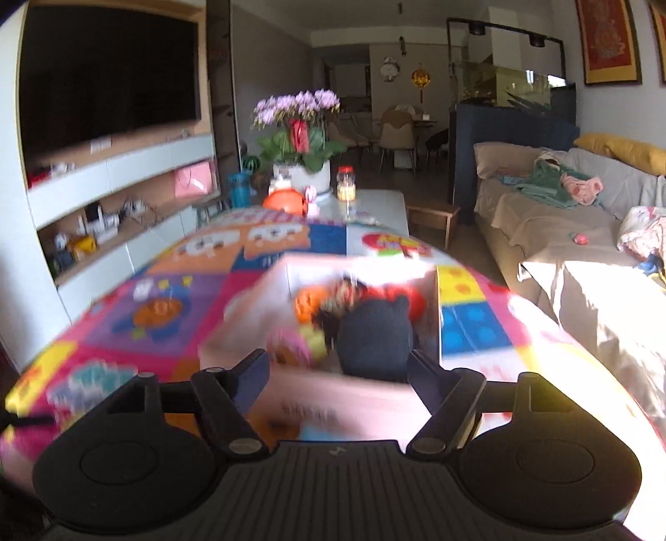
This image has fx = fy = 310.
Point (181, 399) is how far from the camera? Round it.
8 cm

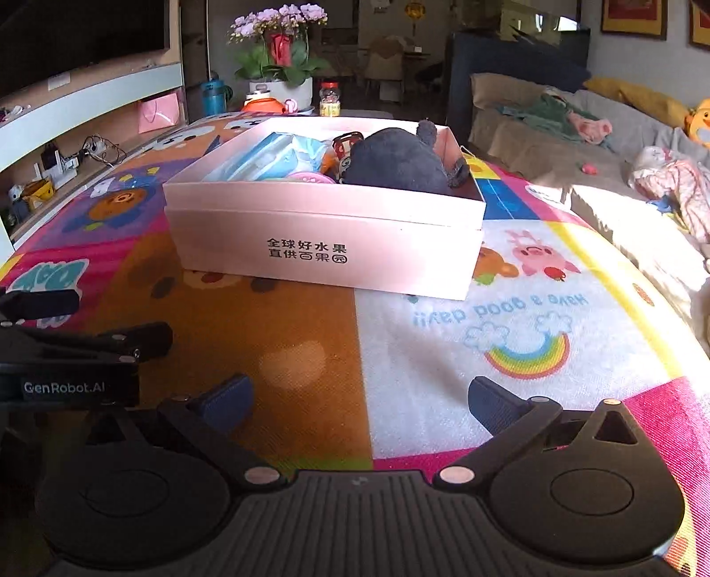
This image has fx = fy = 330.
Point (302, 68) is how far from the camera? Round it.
98 cm

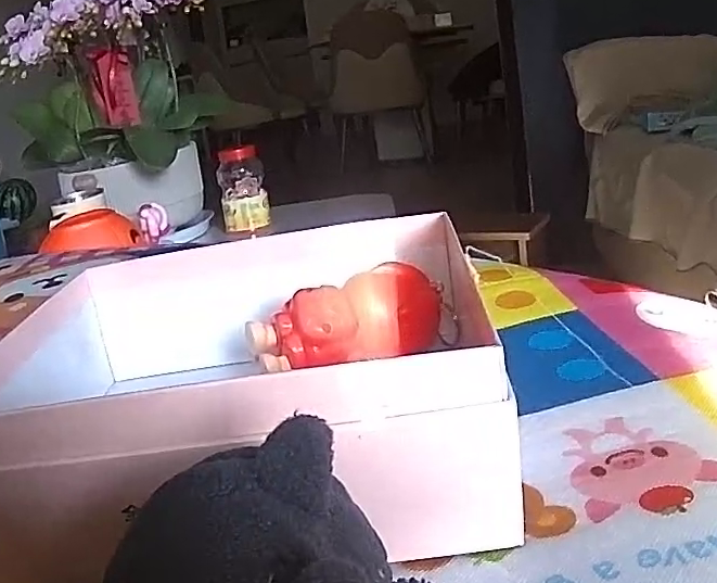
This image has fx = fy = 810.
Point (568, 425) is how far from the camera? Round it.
30 cm

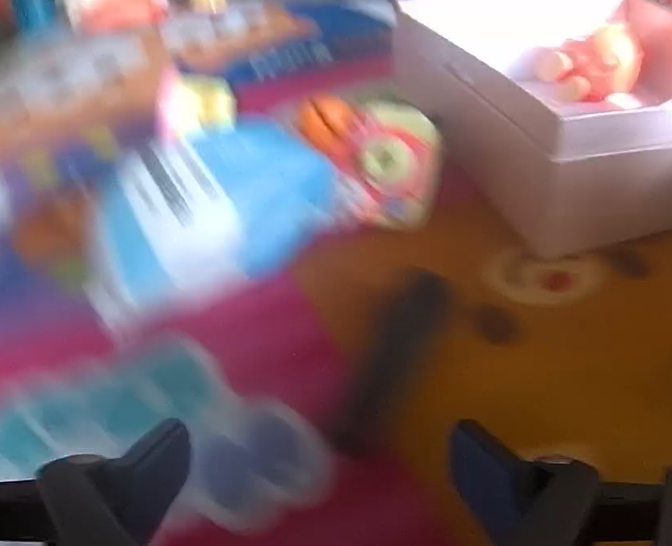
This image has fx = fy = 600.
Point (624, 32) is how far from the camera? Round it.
37 cm

